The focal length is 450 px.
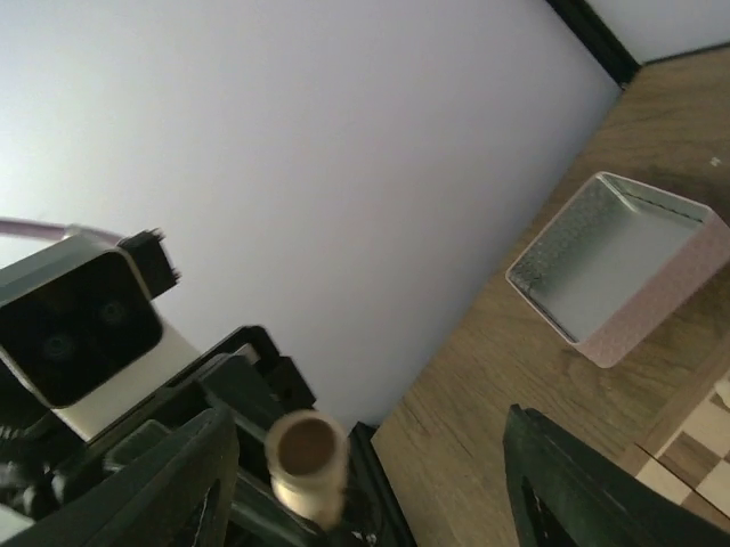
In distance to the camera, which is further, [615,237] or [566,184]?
[566,184]

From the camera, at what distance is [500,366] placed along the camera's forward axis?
0.562 m

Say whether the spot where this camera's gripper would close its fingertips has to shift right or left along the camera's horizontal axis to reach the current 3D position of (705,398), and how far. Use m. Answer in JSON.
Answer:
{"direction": "right", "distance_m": 0.257}

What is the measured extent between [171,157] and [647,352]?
60.1cm

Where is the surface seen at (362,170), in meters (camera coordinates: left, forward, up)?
(0.001, 0.664, 0.154)

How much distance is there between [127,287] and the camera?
0.491 ft

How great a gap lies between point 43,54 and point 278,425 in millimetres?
638

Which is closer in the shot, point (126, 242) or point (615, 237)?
point (126, 242)

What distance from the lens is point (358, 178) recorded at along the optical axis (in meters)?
0.666

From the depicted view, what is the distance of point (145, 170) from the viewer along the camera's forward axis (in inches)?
23.24

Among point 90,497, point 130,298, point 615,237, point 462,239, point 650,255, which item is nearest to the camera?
point 90,497

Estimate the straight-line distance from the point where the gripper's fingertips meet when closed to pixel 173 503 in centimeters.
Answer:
4.0

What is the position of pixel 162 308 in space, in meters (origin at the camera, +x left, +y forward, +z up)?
(0.291, 0.644, -0.051)

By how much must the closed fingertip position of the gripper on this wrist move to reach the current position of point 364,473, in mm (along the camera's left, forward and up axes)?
(-1, 568, -265)

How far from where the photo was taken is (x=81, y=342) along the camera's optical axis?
0.464 feet

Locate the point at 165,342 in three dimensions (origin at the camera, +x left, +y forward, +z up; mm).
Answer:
(79, 178, -28)

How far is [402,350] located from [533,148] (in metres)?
0.396

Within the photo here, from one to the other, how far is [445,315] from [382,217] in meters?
0.203

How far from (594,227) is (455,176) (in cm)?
22.7

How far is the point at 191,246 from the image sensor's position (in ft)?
2.066

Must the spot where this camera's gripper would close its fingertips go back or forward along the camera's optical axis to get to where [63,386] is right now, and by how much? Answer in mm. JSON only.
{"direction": "forward", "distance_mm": 44}

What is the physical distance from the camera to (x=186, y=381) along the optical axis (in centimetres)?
16.8

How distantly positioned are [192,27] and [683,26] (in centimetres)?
65.6

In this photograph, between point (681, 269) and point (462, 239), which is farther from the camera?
point (462, 239)

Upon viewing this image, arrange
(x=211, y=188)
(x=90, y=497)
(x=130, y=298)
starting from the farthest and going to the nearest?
(x=211, y=188) > (x=130, y=298) > (x=90, y=497)

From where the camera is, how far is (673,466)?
32.5 centimetres

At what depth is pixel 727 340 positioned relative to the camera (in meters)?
0.342
